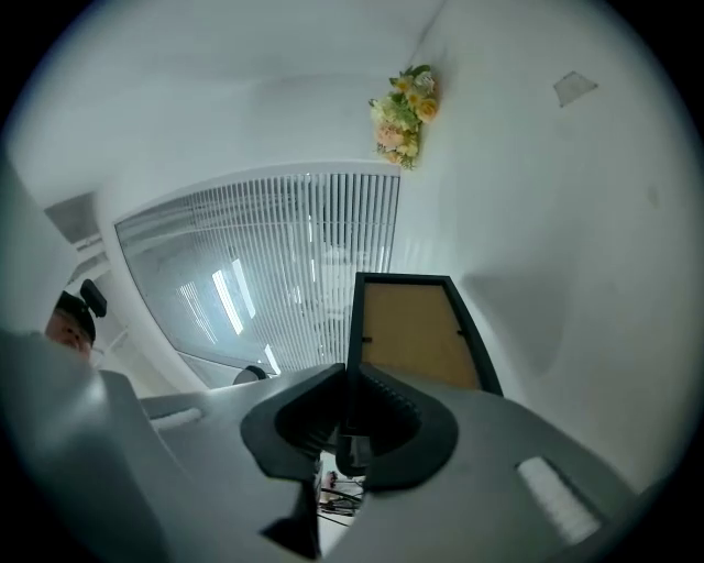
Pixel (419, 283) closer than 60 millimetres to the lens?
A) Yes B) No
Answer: B
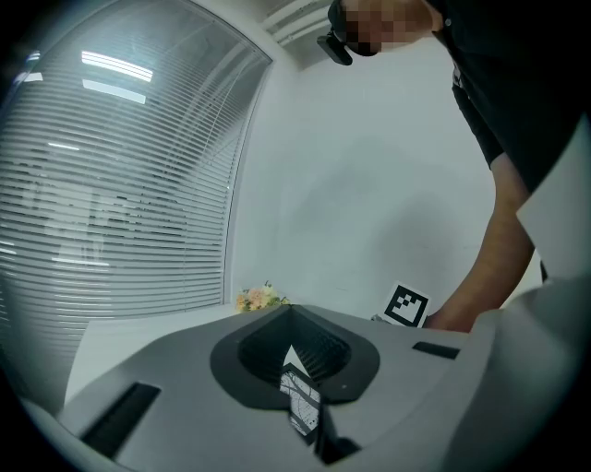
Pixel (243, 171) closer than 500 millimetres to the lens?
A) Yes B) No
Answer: B
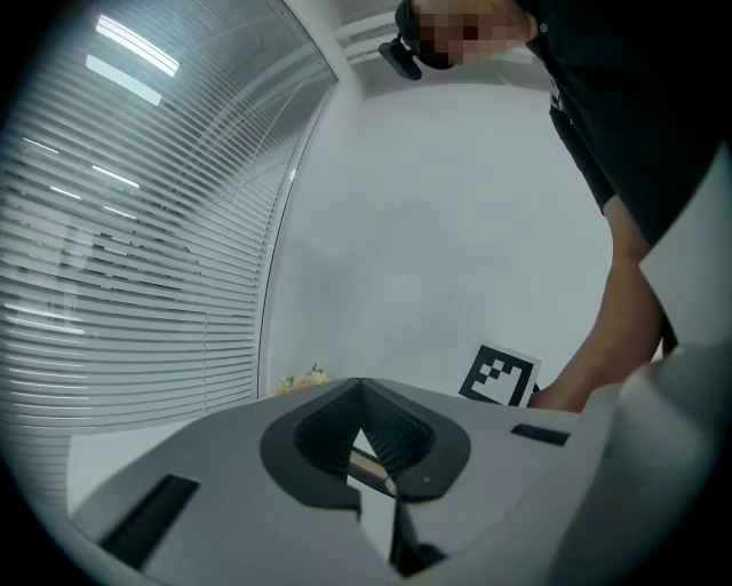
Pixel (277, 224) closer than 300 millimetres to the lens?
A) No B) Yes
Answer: A
